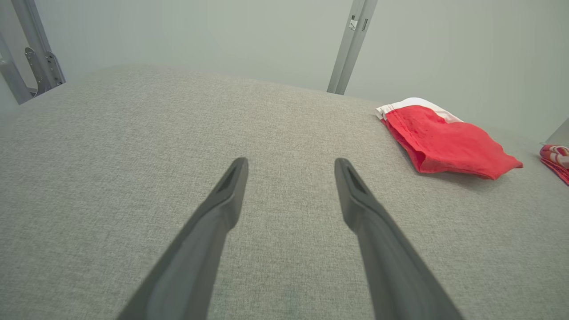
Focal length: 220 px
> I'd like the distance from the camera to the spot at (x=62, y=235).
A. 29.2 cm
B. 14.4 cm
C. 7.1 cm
B
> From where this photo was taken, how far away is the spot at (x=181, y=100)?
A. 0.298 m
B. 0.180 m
A
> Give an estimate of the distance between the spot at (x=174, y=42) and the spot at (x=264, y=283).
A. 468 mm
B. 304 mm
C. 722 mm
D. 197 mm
C
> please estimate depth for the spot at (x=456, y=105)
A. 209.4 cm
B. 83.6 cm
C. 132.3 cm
B
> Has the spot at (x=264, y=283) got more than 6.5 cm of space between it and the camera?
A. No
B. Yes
B
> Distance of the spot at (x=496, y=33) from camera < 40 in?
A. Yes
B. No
A
